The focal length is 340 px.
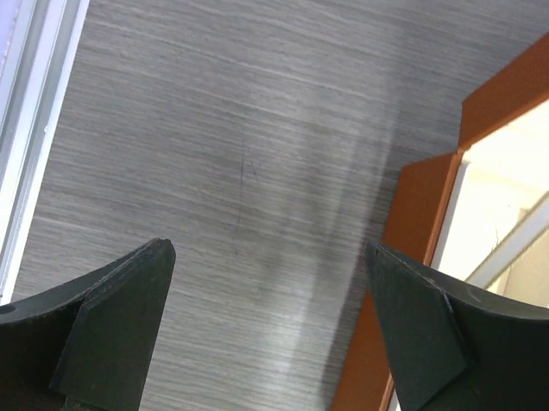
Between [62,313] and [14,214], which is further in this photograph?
[14,214]

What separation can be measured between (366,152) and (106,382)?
7.15 inches

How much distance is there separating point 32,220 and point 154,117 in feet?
0.314

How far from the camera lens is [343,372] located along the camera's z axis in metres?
0.209

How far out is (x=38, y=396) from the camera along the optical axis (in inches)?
2.66

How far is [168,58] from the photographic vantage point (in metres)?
0.207

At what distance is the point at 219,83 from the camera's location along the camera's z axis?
0.209 m

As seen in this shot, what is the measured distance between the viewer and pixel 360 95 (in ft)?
0.705

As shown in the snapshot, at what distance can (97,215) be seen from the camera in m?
0.204

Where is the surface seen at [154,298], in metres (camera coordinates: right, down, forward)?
(-0.045, 0.035, 0.127)

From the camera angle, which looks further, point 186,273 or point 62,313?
point 186,273

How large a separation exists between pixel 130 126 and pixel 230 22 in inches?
3.49

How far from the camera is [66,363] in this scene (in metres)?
0.073

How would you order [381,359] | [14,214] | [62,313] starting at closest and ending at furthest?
1. [62,313]
2. [381,359]
3. [14,214]

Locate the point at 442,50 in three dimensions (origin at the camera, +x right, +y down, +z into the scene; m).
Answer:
(0.109, -0.101, 0.219)

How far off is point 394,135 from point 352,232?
0.221 feet

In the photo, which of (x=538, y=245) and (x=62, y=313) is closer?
(x=62, y=313)

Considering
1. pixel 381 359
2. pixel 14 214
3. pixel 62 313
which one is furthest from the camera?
pixel 14 214

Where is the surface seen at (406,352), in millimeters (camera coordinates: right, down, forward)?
(41, 47, 106)

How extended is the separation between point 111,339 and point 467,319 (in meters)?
0.091

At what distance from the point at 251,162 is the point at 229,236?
0.048 meters

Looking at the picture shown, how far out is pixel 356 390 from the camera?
0.187m

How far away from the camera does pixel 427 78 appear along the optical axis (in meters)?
0.218
